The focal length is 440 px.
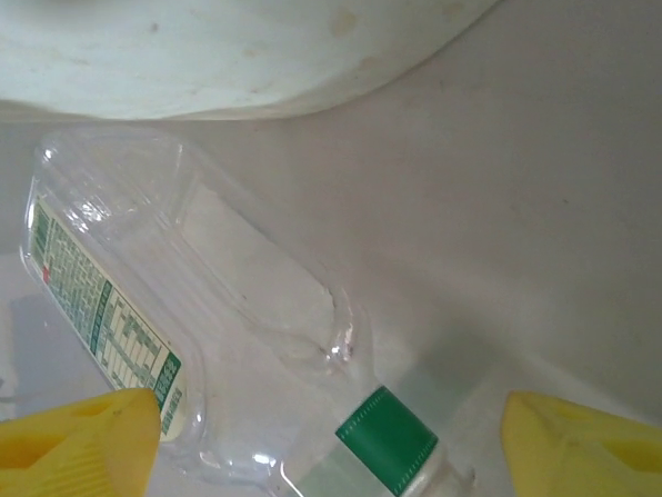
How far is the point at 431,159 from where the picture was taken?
0.370 feet

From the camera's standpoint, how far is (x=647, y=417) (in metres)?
0.094

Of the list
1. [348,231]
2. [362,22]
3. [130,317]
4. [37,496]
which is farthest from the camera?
[348,231]

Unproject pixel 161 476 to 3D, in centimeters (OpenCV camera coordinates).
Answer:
(-9.0, 12.1, 22.7)

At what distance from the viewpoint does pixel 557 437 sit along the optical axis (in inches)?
2.90

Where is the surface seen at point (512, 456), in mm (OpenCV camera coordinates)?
(38, 43, 90)

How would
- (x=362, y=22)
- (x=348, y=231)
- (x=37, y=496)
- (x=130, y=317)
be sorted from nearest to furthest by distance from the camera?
(x=37, y=496) < (x=362, y=22) < (x=130, y=317) < (x=348, y=231)

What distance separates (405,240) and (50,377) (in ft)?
0.961

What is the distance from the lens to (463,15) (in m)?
0.093

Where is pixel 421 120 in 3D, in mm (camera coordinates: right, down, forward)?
(23, -33, 112)

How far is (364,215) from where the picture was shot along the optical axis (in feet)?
0.417

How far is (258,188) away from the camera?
0.150 metres

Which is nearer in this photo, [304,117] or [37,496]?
[37,496]

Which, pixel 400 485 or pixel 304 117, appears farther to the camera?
pixel 304 117

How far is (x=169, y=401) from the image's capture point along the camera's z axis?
99 mm

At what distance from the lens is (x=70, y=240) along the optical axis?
112mm

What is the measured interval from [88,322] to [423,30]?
0.107 meters

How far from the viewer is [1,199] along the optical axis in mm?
292

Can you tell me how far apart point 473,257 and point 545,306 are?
0.020m

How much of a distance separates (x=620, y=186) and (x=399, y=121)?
0.053m

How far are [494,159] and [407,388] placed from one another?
69 mm

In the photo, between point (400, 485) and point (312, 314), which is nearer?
point (400, 485)

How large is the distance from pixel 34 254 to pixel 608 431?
145mm
